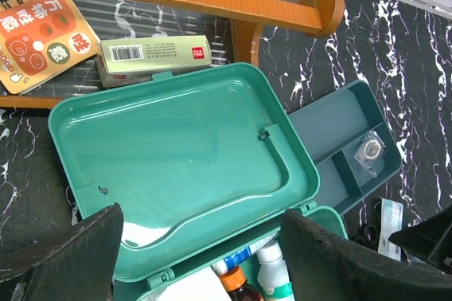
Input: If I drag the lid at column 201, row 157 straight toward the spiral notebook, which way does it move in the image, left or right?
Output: Left.
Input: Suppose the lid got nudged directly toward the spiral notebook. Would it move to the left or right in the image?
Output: Left.
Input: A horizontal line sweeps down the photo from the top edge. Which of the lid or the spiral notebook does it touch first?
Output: The spiral notebook.
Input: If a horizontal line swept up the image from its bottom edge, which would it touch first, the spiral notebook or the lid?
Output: The lid.
